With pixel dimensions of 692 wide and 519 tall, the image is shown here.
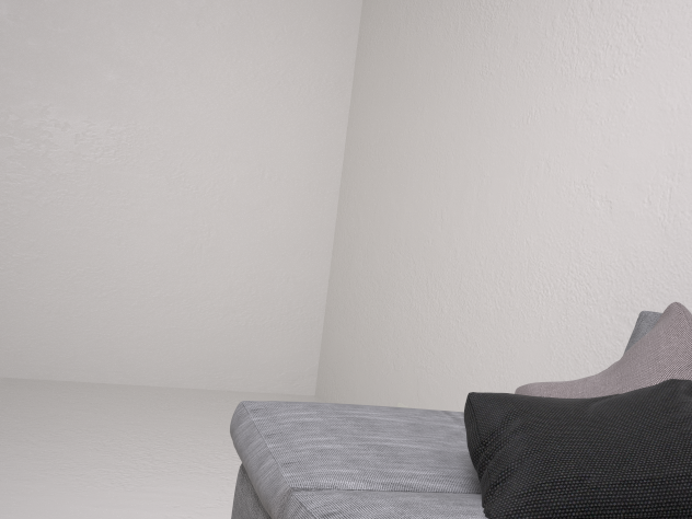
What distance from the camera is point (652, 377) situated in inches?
67.3

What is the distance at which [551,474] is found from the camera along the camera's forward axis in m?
1.35

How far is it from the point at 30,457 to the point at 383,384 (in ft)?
5.26

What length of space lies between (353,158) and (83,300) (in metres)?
1.55

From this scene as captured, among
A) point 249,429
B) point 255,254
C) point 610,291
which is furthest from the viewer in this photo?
point 255,254

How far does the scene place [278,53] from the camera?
204 inches

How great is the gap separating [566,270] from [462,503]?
1.67 meters

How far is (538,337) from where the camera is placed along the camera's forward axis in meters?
3.11

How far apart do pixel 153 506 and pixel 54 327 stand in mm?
2224

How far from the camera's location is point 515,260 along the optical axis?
3.31 meters

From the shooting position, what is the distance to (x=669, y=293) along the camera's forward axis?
2483mm

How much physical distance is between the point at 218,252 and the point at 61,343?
0.89 meters

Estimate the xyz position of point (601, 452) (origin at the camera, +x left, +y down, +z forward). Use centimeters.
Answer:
(-37, 28, 139)

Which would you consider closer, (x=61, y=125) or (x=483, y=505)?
(x=483, y=505)

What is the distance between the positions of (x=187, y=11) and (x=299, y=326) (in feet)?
5.74

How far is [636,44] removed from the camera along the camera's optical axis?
108 inches

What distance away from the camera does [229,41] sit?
5.11 m

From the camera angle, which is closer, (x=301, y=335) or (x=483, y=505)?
(x=483, y=505)

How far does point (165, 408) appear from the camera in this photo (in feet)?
14.7

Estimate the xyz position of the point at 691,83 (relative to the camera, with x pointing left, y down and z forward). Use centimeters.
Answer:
(-91, -46, 249)

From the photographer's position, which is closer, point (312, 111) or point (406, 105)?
point (406, 105)

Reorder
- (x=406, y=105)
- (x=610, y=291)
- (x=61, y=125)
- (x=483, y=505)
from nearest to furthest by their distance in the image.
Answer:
(x=483, y=505)
(x=610, y=291)
(x=406, y=105)
(x=61, y=125)

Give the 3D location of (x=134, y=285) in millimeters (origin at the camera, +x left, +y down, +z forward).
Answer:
(1072, 131, 5026)
